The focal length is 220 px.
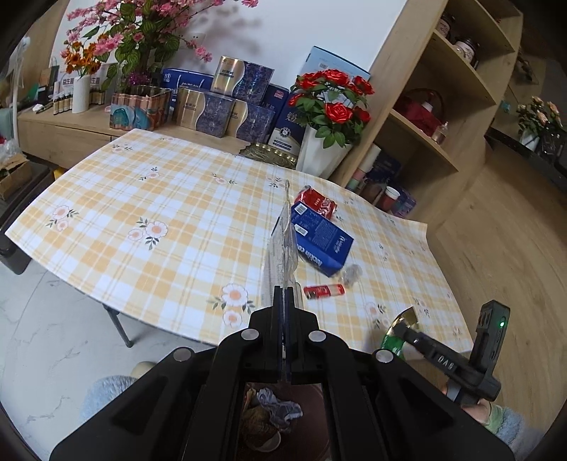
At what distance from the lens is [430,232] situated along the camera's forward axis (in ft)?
2.737

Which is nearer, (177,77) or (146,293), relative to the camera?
(146,293)

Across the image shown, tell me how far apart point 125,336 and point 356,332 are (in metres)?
0.621

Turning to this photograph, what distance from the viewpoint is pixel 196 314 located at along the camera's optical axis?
0.258m

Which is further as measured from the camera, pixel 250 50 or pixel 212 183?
pixel 250 50

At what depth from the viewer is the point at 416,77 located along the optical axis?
0.665 m

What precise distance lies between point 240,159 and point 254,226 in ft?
0.982

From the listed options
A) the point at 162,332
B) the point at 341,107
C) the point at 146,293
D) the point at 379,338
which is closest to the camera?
the point at 146,293

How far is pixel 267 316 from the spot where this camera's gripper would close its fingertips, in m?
0.037

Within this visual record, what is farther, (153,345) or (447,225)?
(447,225)

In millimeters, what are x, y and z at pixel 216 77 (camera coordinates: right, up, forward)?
(-251, 610, 649)

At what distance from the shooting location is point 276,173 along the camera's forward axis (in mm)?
649

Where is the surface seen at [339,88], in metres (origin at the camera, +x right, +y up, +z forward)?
(0.168, 0.430, 0.513)

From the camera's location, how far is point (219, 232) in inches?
15.01

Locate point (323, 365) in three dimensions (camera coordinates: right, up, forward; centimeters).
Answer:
(1.5, -4.5, 6.6)

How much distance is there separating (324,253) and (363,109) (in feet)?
2.005

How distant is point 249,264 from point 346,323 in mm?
195

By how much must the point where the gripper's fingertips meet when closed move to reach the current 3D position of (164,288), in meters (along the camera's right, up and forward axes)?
(-0.161, -0.037, 0.132)

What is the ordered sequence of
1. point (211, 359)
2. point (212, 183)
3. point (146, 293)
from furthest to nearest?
point (212, 183) → point (146, 293) → point (211, 359)

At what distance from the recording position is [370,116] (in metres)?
0.619

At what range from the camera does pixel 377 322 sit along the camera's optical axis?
1.213 feet

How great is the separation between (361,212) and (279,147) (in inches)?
18.57

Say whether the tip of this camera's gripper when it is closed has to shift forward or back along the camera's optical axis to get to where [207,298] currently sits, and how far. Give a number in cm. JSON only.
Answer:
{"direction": "forward", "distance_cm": 15.2}

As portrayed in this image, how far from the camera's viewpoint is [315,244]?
1.300ft

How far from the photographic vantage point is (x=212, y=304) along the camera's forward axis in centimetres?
27.8

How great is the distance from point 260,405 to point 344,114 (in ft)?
2.661

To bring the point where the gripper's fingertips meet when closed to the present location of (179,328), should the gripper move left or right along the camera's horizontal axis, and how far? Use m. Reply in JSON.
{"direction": "left", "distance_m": 0.127}
